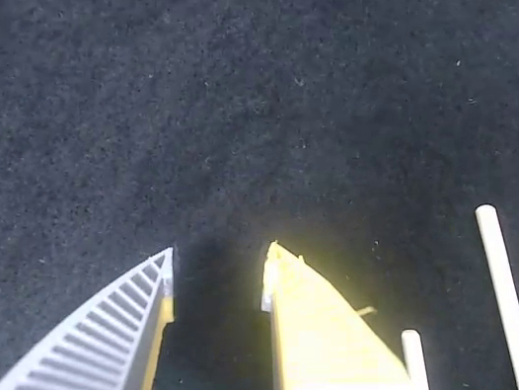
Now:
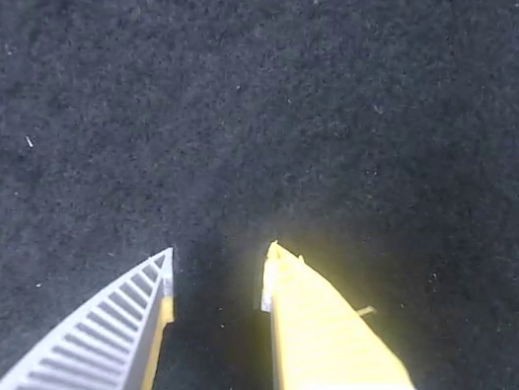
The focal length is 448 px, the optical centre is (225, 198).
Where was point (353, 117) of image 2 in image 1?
[275, 93]
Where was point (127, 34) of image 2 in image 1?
[31, 35]
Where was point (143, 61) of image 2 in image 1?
[51, 61]
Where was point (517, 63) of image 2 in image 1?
[437, 17]
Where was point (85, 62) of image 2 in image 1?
out of view
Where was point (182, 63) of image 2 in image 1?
[91, 58]
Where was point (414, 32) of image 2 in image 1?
out of view
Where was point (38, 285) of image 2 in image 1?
out of view
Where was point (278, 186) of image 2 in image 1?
[206, 171]
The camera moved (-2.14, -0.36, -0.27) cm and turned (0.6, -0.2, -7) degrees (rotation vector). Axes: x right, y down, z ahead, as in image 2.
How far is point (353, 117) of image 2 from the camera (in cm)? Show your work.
In image 1: (275, 93)
Lens distortion: small
With the camera's turn undone = (275, 93) rotated by (-0.6, 0.2, 7) degrees = (289, 105)
Disparity in x = 289 - 353 = -64 px
Pixels from centre = 289 - 225 = 64 px
Depth = (focal length * move right - pixels from centre * move ahead) / disparity = (448 * (-2.14) - 64 * (-0.27)) / (-64) = (-958.72 - (-17.28)) / (-64) = -941.44 / (-64) = 14.7 cm
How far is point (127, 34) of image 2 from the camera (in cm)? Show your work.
In image 1: (31, 35)
Lens distortion: small
With the camera's turn undone = (31, 35) rotated by (-0.6, 0.2, 7) degrees = (55, 18)
Disparity in x = 55 - 127 = -72 px
Pixels from centre = 55 - 225 = -170 px
Depth = (focal length * move right - pixels from centre * move ahead) / disparity = (448 * (-2.14) - (-170) * (-0.27)) / (-72) = (-958.72 - 45.9) / (-72) = -1004.62 / (-72) = 14.0 cm
